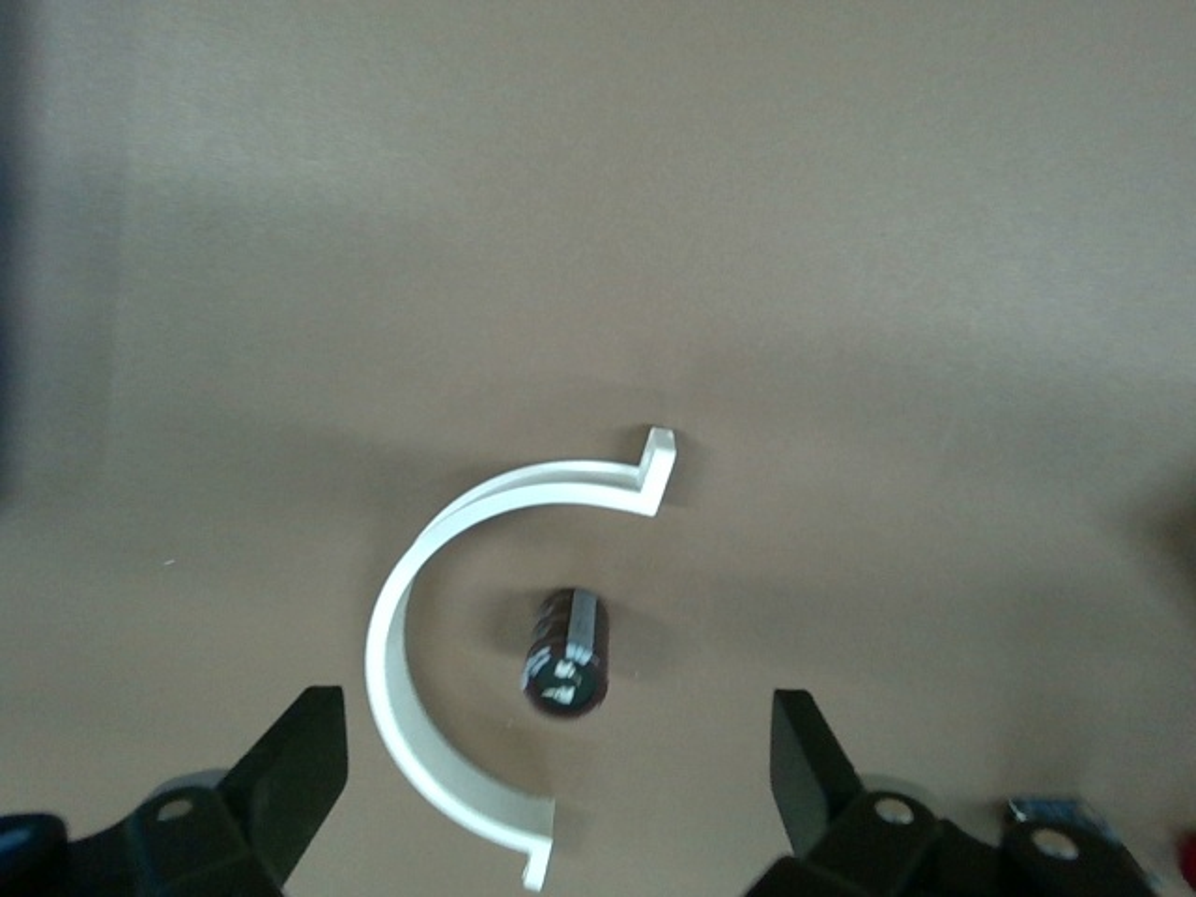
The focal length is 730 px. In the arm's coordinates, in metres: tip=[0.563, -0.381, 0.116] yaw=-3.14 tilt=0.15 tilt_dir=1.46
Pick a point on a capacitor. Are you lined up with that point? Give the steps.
Capacitor: at (567, 658)
Spot straight below the gripper: (582, 545)
Gap right in the picture ≈ -0.003 m
Gap up in the picture ≈ -0.024 m
Picture right, in the arm's axes = (cos(yaw), sin(yaw)) = (cos(-3.14), sin(-3.14)) = (-1.000, -0.002)
Picture up, in the arm's axes = (-sin(yaw), cos(yaw)) = (0.002, -1.000)
Move = gap right × picture right + gap up × picture up = -0.003 × (-1.000, -0.002) + (-0.024) × (0.002, -1.000) = (0.003, 0.024) m
New position = tip + move = (0.563, -0.381) + (0.003, 0.024) = (0.566, -0.357) m
Length of the move = √(0.003² + 0.024²) = 0.024 m
Lined up (within 0.02 m)? 0.024 ≥ 0.02, so no
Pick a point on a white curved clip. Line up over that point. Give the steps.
White curved clip: at (509, 817)
Spot straight below the gripper: (582, 545)
Gap right in the picture ≈ -0.032 m
Gap up in the picture ≈ -0.114 m
Picture right, in the arm's axes = (cos(yaw), sin(yaw)) = (cos(-3.14), sin(-3.14)) = (-1.000, -0.002)
Picture up, in the arm's axes = (-sin(yaw), cos(yaw)) = (0.002, -1.000)
Move = gap right × picture right + gap up × picture up = -0.032 × (-1.000, -0.002) + (-0.114) × (0.002, -1.000) = (0.032, 0.114) m
New position = tip + move = (0.563, -0.381) + (0.032, 0.114) = (0.595, -0.267) m
Length of the move = √(0.032² + 0.114²) = 0.118 m
Lined up before the move (within 0.02 m)? 0.118 ≥ 0.02, so no
